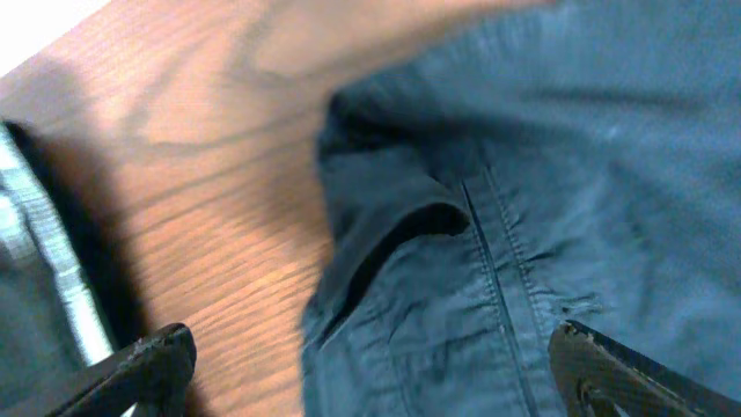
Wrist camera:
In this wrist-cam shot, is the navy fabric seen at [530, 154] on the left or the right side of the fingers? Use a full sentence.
To line up with the navy fabric seen at [530, 154], the gripper must shift right.
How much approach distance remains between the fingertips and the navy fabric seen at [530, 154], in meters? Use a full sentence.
Along where the gripper points, the separation between its tips and the navy fabric seen at [530, 154] is 0.101 m.
